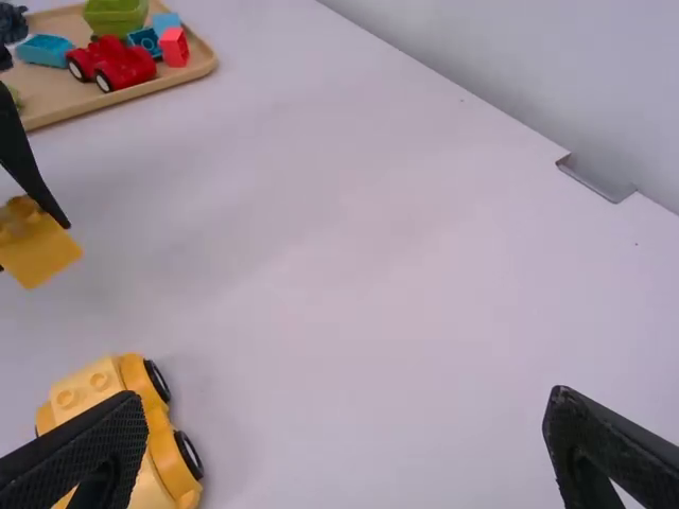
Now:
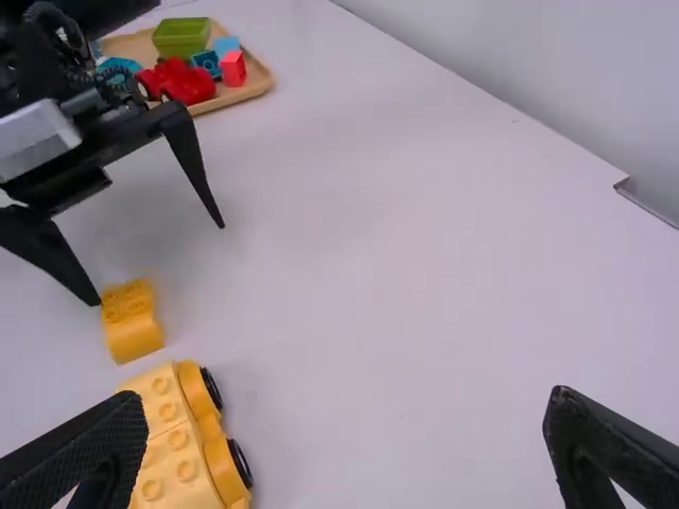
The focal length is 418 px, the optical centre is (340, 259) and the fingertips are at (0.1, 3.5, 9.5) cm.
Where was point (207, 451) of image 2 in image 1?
[152, 444]
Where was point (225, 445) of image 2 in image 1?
[171, 438]
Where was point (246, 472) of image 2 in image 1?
[196, 463]
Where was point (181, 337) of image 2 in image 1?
[114, 328]
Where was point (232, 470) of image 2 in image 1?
[180, 462]
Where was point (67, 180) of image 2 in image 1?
out of view
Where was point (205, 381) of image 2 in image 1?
[149, 373]
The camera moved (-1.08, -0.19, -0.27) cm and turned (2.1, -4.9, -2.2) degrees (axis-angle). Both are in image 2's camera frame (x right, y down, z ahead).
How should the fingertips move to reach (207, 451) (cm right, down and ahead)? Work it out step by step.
Same point in image 1: (152, 444)
Lens distortion: small
Corrected for the turn = (152, 444) rotated by (-2.1, 4.9, 2.2) degrees = (184, 449)
Parallax in x = 184 - 207 = -23 px
Pixels from centre = 184 - 340 = -156 px
Depth = (focal length * move right - pixels from centre * move ahead) / parallax = (418 * (-1.08) - (-156) * (-0.27)) / (-23) = (-451.44 - 42.12) / (-23) = -493.56 / (-23) = 21.5 cm
Right of the camera = (x - centre x) * depth / focal length = (207 - 340) * 21.5 / 418 = -6.8 cm
Down from the camera = (y - centre y) * depth / focal length = (451 - 259) * 21.5 / 418 = 9.9 cm
From the fingertips = (right, down, depth) - fingertips = (-6.8, 9.9, 21.5) - (0.1, 3.5, 9.5) = (-6.9, 6.4, 12.0) cm
Would the fingertips close on that exact spot? no
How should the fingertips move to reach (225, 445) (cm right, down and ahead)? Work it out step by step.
Same point in image 1: (171, 438)
Lens distortion: small
Corrected for the turn = (171, 438) rotated by (-2.1, 4.9, 2.2) degrees = (202, 445)
Parallax in x = 202 - 225 = -23 px
Pixels from centre = 202 - 340 = -138 px
Depth = (focal length * move right - pixels from centre * move ahead) / parallax = (418 * (-1.08) - (-138) * (-0.27)) / (-23) = (-451.44 - 37.26) / (-23) = -488.7 / (-23) = 21.2 cm
Right of the camera ≈ -5.9 cm
Down from the camera ≈ 9.6 cm
From the fingertips = (right, down, depth) - fingertips = (-5.9, 9.6, 21.2) - (0.1, 3.5, 9.5) = (-6.0, 6.1, 11.7) cm
Would the fingertips close on that exact spot? no
